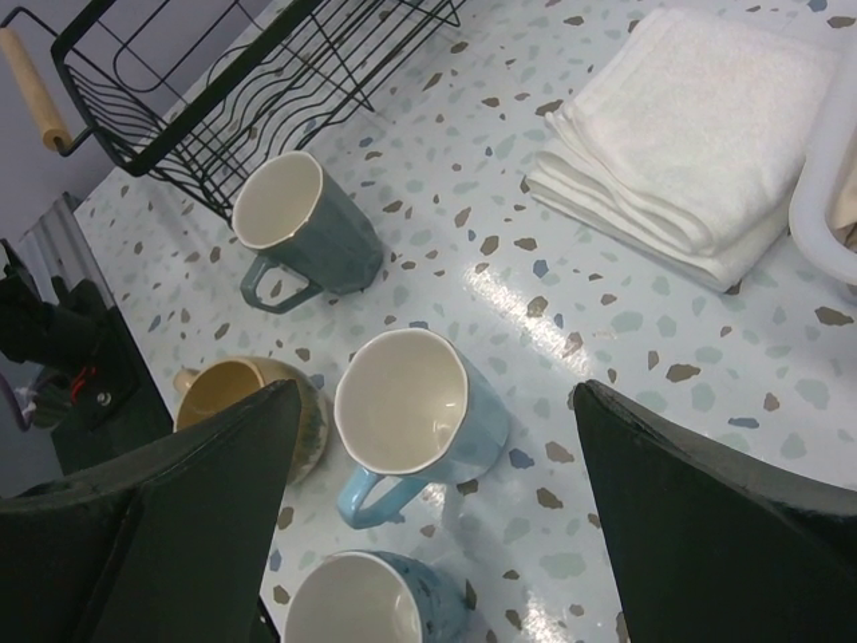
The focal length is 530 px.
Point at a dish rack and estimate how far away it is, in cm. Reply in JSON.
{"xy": [296, 74], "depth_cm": 62.6}
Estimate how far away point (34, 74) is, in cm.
44.8
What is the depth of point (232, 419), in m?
0.11
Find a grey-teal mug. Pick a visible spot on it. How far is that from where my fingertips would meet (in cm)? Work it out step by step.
Where the fingertips would meet: pixel (434, 393), depth ≈ 14.9 cm
Grey-teal mug: pixel (301, 227), depth ≈ 36.9 cm
Ahead = object depth - fingertip depth = 36.9 - 14.9 = 22.0 cm
Right of the fingertips ≈ -9.5 cm
Down from the fingertips ≈ -9.0 cm
Distance = sqrt(ahead^2 + right^2 + down^2) = sqrt(22.0^2 + (-9.5)^2 + (-9.0)^2) = 25.6 cm
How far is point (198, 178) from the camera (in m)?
0.57
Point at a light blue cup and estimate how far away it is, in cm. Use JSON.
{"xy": [362, 596], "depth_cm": 32.0}
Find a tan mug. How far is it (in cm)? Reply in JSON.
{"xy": [209, 389], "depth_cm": 39.6}
